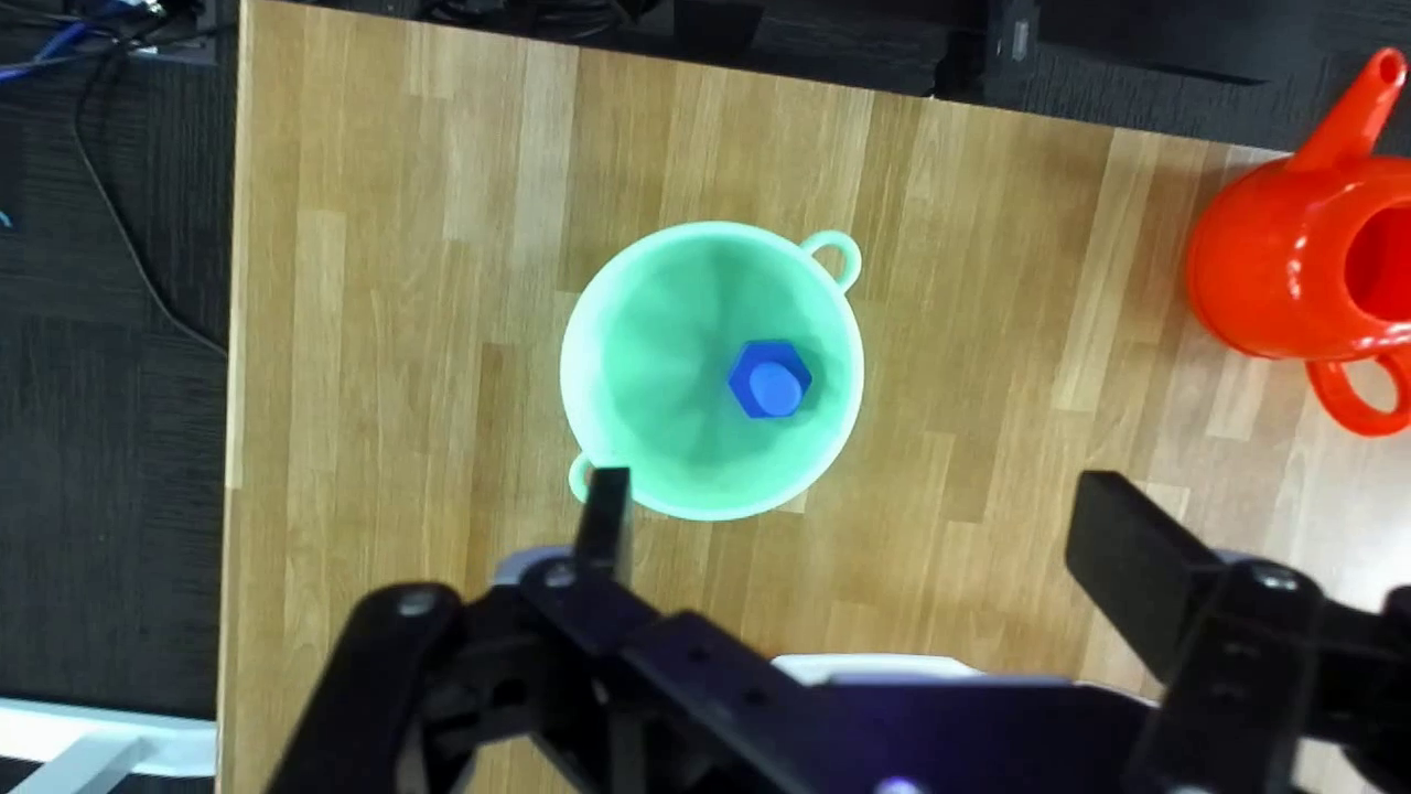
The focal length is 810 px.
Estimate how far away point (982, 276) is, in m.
0.463
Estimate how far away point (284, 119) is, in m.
0.439
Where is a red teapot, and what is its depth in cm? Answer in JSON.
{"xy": [1267, 266], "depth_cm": 40.3}
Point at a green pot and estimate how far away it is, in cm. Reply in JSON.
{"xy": [650, 462], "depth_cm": 46.7}
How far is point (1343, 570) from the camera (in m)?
0.500
